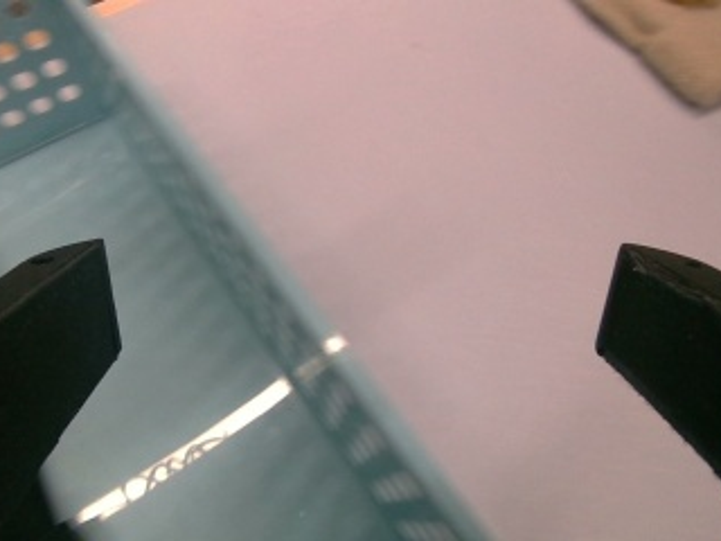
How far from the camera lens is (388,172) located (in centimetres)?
26.0

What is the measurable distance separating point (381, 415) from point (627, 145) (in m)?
0.24

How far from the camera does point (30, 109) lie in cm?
23.0

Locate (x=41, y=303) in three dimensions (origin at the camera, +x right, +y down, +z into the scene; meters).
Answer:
(-0.043, 0.004, 0.063)

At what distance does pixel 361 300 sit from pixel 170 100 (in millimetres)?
158

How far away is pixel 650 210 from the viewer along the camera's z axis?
0.867 ft

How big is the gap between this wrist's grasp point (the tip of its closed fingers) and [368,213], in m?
0.14

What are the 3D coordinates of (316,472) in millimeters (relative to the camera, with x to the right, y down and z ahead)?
(-18, 79, 191)

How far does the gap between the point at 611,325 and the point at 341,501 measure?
0.455 ft

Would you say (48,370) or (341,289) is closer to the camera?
(48,370)

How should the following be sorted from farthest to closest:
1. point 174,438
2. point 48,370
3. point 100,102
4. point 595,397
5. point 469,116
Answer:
point 469,116 > point 100,102 > point 595,397 > point 174,438 > point 48,370

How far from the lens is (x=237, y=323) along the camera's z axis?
0.21m

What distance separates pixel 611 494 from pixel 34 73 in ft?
1.04

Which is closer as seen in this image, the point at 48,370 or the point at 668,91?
the point at 48,370

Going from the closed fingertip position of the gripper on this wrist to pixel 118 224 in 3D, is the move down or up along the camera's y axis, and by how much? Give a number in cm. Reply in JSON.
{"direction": "up", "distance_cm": 2.4}

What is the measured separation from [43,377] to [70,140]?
231 millimetres

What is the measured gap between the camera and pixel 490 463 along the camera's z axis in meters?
0.20

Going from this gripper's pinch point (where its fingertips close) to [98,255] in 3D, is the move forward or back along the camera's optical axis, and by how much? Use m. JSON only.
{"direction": "back", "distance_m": 0.037}

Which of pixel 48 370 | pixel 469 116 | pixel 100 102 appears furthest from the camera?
pixel 469 116

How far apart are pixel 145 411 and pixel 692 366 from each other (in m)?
0.19

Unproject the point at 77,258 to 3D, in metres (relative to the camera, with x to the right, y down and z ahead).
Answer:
(-0.043, -0.002, 0.071)

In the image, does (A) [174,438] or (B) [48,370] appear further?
(A) [174,438]

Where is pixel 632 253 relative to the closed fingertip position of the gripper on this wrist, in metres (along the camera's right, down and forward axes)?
(0.041, -0.005, -0.032)

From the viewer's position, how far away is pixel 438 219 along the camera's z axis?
25.0 centimetres

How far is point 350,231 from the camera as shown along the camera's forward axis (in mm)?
243

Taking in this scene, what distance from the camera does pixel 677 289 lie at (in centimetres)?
7.1

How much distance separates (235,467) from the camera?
0.618 feet
